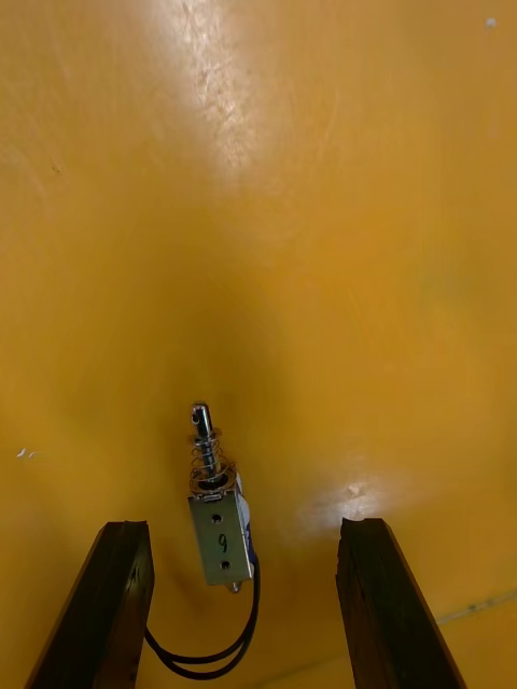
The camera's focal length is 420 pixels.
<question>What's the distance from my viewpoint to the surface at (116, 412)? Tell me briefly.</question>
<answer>Close to 12.4 cm.</answer>
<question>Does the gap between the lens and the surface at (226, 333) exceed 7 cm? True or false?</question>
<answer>true</answer>
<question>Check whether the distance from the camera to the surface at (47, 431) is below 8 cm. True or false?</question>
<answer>false</answer>
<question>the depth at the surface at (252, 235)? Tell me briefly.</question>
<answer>Looks like 11.6 cm.</answer>
